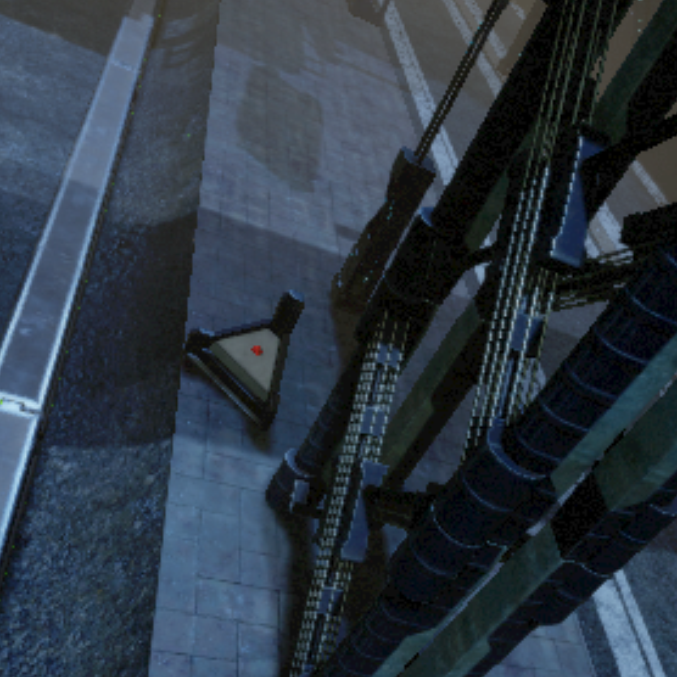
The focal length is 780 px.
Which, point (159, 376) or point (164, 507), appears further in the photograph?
point (159, 376)

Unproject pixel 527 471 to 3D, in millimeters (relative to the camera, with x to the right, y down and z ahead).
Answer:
(1064, 768, 4306)

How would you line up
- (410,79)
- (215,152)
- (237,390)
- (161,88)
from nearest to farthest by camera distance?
1. (237,390)
2. (215,152)
3. (161,88)
4. (410,79)

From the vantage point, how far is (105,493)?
8.50 m

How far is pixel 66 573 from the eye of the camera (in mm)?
7691

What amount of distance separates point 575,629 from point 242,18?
17.1 m

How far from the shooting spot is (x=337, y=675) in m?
5.65

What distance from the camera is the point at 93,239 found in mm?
11455

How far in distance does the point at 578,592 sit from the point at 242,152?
11466mm

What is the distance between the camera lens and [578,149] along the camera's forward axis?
15.2 feet

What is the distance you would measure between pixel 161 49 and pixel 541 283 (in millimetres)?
16840

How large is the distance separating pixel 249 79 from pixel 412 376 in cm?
920

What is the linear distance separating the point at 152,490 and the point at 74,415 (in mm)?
1942

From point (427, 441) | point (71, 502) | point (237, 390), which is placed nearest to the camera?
point (427, 441)

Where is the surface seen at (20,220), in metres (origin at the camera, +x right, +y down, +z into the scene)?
(-4.84, -1.71, 12.30)

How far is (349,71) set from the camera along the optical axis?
21.1 metres

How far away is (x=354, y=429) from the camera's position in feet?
21.8

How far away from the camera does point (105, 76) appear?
51.3 feet

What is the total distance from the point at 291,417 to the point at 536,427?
5.71m

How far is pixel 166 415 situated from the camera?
906cm

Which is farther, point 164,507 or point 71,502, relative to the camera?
point 71,502

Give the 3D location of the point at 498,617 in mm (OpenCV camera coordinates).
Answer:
(1124, 1981, 5263)
